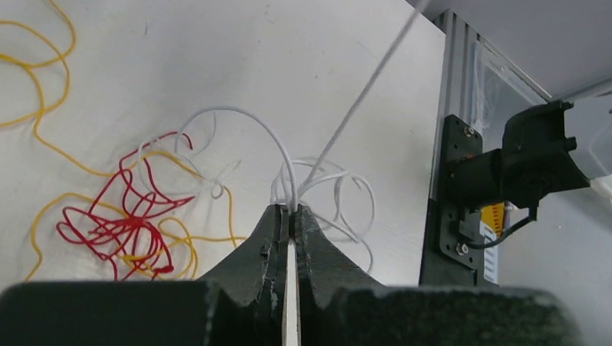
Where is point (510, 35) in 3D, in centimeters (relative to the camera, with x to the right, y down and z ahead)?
(33.4, -22.4, 62.9)

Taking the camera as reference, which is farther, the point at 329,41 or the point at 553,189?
the point at 329,41

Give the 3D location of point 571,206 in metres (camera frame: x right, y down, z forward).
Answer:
(0.438, 0.055, 0.640)

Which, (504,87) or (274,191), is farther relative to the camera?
(504,87)

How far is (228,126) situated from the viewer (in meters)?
0.333

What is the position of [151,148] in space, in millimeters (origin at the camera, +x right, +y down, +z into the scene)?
(-118, -19, 291)

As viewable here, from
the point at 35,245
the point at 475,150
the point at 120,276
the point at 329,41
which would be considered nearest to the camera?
the point at 35,245

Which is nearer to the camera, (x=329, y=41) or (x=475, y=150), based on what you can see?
(x=329, y=41)

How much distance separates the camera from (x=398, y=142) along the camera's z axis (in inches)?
17.68

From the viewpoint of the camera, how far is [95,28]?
29.3 cm

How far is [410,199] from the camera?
0.434 meters

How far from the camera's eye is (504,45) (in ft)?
2.122

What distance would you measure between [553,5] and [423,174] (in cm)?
35.8

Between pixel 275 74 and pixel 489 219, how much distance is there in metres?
0.335

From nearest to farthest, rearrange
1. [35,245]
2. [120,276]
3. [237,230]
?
[35,245] < [120,276] < [237,230]

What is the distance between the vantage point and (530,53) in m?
0.652

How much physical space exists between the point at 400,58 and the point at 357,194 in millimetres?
208

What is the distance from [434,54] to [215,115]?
0.355 metres

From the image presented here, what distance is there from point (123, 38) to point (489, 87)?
0.523 meters

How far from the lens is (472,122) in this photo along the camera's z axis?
543 mm

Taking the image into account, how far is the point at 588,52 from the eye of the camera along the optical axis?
62.8cm

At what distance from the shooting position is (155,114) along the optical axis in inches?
11.83

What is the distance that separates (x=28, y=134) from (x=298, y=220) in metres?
0.226
